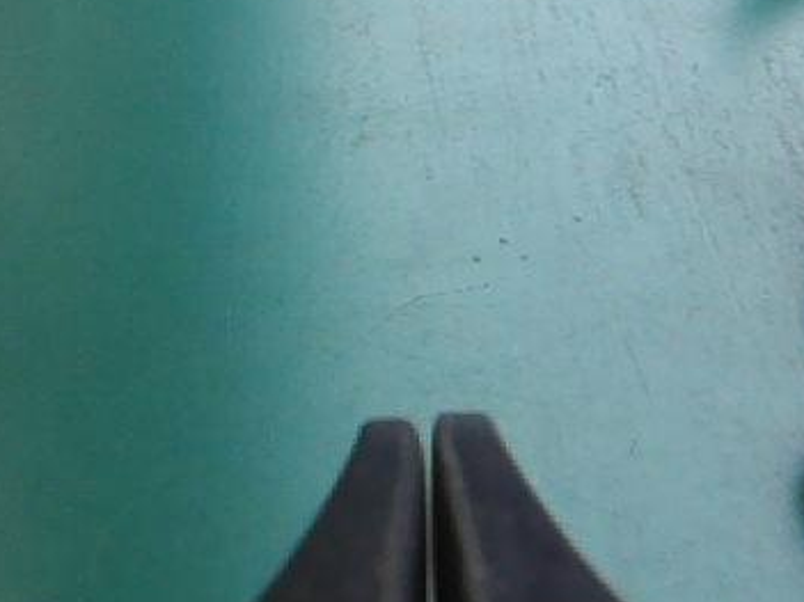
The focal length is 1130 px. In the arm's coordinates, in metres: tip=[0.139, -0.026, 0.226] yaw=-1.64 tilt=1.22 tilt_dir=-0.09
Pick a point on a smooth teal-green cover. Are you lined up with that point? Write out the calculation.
Smooth teal-green cover: pixel (152, 170)
Spot straight below the gripper: below the image
Error right in the image ~ -0.093 m
Error up in the image ~ 0.266 m
Image right, in the arm's axes = (cos(yaw), sin(yaw)) = (cos(-1.64), sin(-1.64)) = (-0.069, -0.998)
Image up, in the arm's axes = (-sin(yaw), cos(yaw)) = (0.998, -0.069)
Move = error right * image right + error up * image up = -0.093 * (-0.069, -0.998) + 0.266 * (0.998, -0.069) = (0.272, 0.074) m
Target = tip + move = (0.139, -0.026) + (0.272, 0.074) = (0.411, 0.048) m
Length of the move = sqrt(0.272**2 + 0.074**2) = 0.282 m
Lined up (within 0.02 m)? 0.282 >= 0.02, so no
